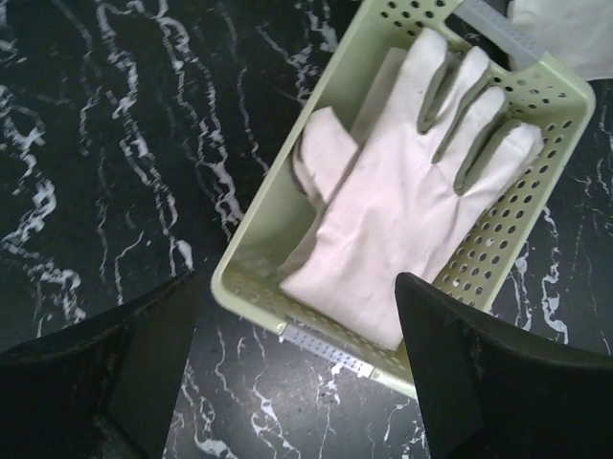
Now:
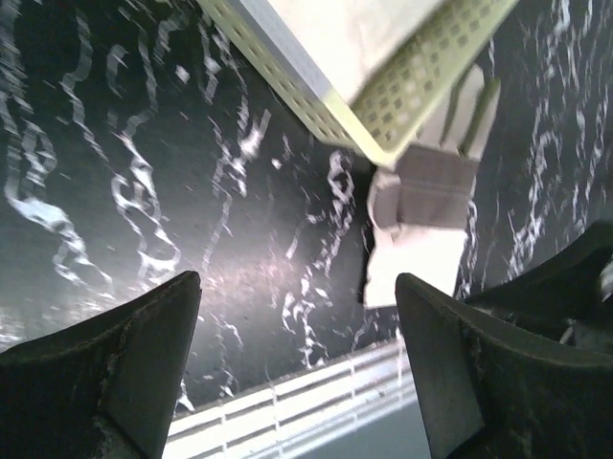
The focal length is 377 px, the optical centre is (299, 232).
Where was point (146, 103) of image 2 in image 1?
[262, 365]
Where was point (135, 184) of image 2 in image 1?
[264, 415]
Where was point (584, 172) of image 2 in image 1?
out of view
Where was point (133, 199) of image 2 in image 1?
[264, 425]
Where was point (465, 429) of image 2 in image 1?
on the gripper
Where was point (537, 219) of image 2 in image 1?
out of view
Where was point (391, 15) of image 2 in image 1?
[424, 261]
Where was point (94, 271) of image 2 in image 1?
out of view
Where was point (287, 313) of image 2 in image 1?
out of view
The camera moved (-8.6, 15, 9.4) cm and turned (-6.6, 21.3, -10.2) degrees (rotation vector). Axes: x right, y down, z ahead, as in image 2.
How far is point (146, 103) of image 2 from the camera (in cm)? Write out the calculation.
In image 1: (262, 365)
Lens distortion: small
Corrected for the turn = (262, 365) rotated by (6.6, -21.3, 10.2) degrees = (90, 308)
Disparity in y = 308 - 103 = 205 px
Pixels from centre = 308 - 232 = 76 px
Depth = (focal length * move down - pixels from centre * move ahead) / disparity = (377 * 15 - 76 * 9.4) / 205 = (5655 - 714.4) / 205 = 4940.6 / 205 = 24.1 cm
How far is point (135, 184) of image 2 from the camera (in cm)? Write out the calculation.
In image 1: (264, 415)
Lens distortion: small
Corrected for the turn = (264, 415) rotated by (6.6, -21.3, 10.2) degrees = (84, 360)
Disparity in y = 360 - 184 = 176 px
Pixels from centre = 360 - 232 = 128 px
Depth = (focal length * move down - pixels from centre * move ahead) / disparity = (377 * 15 - 128 * 9.4) / 176 = (5655 - 1203.2) / 176 = 4451.8 / 176 = 25.3 cm
